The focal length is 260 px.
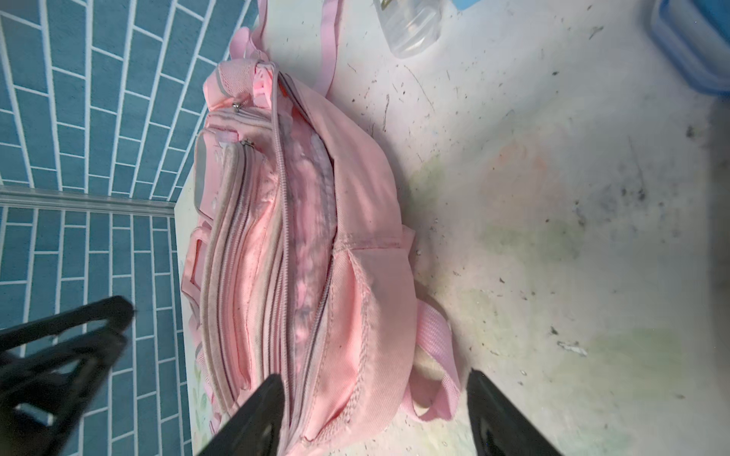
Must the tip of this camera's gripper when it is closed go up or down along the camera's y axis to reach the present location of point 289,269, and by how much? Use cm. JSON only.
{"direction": "up", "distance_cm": 3.4}

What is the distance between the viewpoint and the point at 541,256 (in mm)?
140

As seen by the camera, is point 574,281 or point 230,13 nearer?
point 574,281

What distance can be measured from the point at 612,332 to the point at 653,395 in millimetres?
26

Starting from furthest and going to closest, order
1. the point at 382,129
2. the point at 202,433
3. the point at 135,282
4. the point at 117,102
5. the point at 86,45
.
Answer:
1. the point at 135,282
2. the point at 202,433
3. the point at 117,102
4. the point at 86,45
5. the point at 382,129

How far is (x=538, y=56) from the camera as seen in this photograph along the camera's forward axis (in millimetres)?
143

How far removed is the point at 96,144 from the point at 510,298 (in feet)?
2.612

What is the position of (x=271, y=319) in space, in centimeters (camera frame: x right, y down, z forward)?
(-5.8, 4.5, 15.0)

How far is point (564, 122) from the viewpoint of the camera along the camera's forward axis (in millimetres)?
134

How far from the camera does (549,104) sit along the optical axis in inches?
5.45

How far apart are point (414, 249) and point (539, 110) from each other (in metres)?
0.108

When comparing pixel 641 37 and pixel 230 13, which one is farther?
pixel 230 13

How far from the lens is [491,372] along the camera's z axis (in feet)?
0.510

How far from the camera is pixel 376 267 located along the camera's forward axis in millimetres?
146

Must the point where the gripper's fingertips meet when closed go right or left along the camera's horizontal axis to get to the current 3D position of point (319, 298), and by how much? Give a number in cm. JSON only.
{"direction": "left", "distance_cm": 2.9}

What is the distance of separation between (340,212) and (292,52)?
273 mm

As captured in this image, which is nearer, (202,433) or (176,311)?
(202,433)

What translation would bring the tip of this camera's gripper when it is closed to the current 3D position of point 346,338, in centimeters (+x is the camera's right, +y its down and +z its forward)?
(-1.3, 0.2, 5.2)

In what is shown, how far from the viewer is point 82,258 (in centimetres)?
62.9

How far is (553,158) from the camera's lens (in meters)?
0.137

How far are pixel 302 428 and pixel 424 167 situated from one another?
0.173 metres

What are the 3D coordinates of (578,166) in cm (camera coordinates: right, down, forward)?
(10.5, -3.4, 13.0)

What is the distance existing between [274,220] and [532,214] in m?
0.152

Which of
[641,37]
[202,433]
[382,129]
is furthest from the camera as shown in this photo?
[202,433]

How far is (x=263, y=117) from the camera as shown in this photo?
197 millimetres

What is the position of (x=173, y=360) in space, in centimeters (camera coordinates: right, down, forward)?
(-52.0, 29.8, 67.2)

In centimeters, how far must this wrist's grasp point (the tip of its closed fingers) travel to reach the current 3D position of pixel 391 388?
5.9
